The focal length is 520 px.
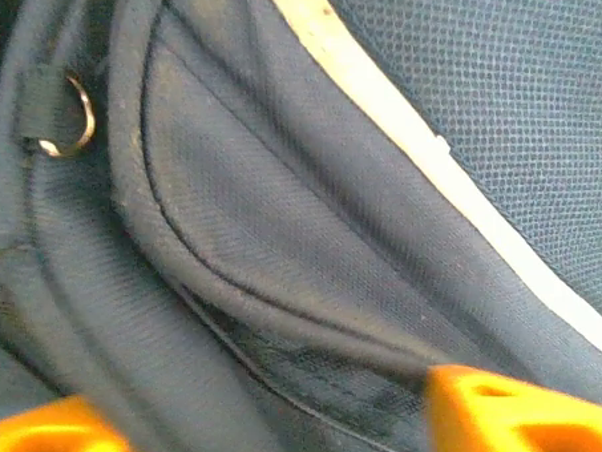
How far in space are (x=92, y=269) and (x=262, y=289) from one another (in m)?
0.03

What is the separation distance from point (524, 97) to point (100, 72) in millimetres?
84

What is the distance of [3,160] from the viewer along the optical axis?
0.07 meters

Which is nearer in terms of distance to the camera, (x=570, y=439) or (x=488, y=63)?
(x=570, y=439)

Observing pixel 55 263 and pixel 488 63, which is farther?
pixel 488 63

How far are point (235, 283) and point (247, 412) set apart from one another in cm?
2.1

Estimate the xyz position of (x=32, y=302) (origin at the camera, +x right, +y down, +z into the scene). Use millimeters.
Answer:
(-37, 11, 72)

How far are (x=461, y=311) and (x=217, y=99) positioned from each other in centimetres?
6.4

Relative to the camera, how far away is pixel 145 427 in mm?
79

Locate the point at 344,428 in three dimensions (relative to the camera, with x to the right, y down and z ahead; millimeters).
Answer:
(8, 35, 92)

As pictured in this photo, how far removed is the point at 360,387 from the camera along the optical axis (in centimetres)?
9.4

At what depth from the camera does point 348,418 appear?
0.303ft

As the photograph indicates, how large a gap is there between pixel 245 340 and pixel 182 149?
0.03m

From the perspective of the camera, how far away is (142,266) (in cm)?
7.9

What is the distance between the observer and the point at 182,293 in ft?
0.27

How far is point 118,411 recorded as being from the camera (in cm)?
7.3

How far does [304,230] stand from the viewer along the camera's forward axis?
90 millimetres

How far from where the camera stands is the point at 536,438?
74mm

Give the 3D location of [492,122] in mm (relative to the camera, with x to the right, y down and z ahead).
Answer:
(39, -21, 105)
